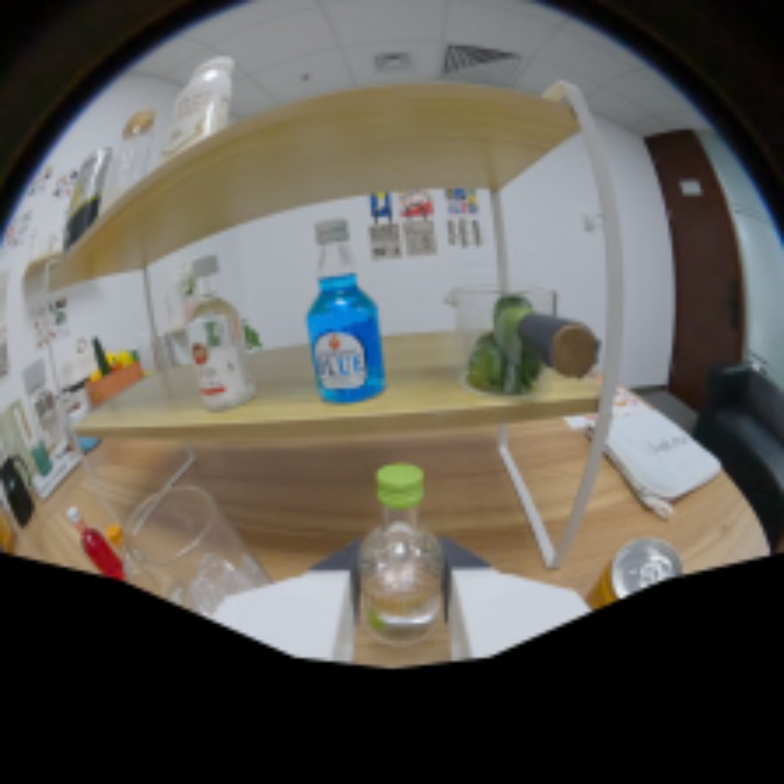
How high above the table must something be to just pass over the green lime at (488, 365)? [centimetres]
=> ~18.8 centimetres
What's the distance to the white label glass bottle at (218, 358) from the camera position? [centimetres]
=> ~16.1 centimetres
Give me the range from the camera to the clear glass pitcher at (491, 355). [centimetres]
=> ~14.3 centimetres
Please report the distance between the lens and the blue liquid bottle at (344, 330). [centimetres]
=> ~14.9 centimetres
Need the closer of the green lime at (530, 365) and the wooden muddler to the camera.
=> the wooden muddler
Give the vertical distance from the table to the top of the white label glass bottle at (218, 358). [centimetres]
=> ~23.1 centimetres
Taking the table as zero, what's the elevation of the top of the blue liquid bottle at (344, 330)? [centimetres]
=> ~25.1 centimetres
